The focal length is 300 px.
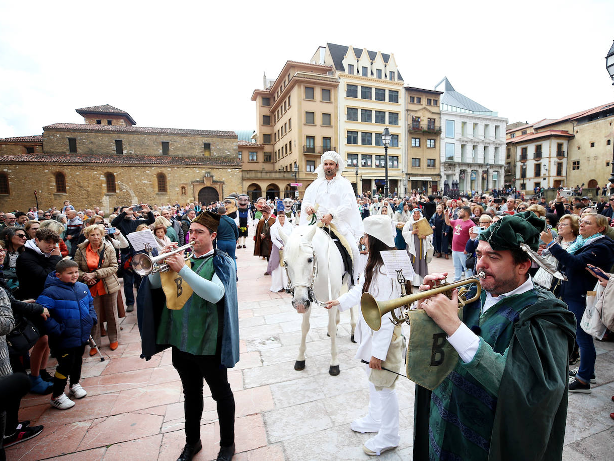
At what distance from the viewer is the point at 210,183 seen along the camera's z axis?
3568 centimetres

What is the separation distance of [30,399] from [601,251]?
7109 millimetres

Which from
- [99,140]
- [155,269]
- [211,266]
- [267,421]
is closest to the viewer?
[155,269]

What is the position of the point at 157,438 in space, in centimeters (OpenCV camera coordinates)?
(-150, 209, 312)

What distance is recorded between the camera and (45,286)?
13.5 ft

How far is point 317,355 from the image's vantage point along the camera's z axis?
15.1 feet

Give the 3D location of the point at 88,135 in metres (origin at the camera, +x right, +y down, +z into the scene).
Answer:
(-24.74, -10.78, 35.49)

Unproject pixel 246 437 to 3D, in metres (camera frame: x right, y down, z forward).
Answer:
(-0.60, 2.07, 3.06)

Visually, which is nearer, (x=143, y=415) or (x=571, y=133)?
(x=143, y=415)

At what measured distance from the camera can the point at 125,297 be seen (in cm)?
745

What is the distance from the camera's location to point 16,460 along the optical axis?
2914 millimetres

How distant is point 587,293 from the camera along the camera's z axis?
3.63 metres

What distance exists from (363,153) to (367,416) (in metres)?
38.9

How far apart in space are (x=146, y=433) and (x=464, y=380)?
3.23 m

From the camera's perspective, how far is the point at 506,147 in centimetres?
5064

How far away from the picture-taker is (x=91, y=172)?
110 ft

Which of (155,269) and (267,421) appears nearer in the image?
(155,269)

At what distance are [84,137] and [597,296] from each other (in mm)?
44311

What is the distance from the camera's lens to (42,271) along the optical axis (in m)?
4.29

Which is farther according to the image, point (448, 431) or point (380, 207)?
point (380, 207)

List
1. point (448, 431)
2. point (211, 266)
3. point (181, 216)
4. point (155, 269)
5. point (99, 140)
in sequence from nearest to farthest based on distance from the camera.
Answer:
point (448, 431) → point (155, 269) → point (211, 266) → point (181, 216) → point (99, 140)

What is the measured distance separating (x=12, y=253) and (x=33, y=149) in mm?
41740

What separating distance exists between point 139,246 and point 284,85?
43.3m
